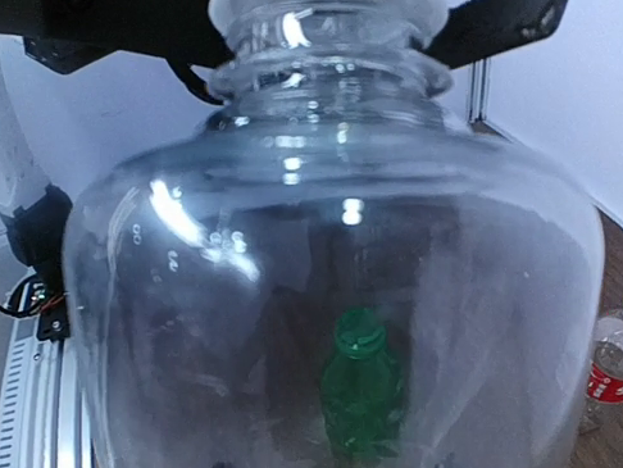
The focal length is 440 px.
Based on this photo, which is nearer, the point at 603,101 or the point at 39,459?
the point at 39,459

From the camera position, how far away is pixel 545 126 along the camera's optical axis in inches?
25.49

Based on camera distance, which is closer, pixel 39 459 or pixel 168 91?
pixel 39 459

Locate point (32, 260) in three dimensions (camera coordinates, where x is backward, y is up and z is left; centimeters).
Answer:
(-45.3, -2.9, 33.9)

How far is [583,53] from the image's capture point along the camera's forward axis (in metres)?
0.517

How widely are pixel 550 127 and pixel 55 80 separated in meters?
0.806

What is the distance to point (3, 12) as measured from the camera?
2.49 inches

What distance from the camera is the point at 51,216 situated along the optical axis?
44.7 centimetres

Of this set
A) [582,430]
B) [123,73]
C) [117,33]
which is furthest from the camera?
[123,73]

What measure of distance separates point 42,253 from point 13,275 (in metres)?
0.180

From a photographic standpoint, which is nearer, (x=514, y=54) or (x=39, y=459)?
(x=39, y=459)

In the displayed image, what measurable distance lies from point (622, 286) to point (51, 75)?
85.0 centimetres

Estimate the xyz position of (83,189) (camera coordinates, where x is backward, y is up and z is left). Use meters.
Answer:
(-0.701, 0.082, 0.405)

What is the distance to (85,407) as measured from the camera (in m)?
0.383

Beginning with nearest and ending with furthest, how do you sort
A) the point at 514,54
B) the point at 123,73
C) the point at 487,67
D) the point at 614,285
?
1. the point at 614,285
2. the point at 123,73
3. the point at 514,54
4. the point at 487,67

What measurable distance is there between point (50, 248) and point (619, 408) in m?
0.638

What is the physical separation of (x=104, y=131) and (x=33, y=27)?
651mm

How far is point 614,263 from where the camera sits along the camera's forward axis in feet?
1.492

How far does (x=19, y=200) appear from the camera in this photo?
1.335 ft

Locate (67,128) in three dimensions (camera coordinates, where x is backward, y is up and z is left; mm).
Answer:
(-630, 176, 404)

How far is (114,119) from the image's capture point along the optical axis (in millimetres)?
641

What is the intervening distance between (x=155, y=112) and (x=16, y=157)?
11.22 inches

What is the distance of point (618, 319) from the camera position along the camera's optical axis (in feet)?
0.828
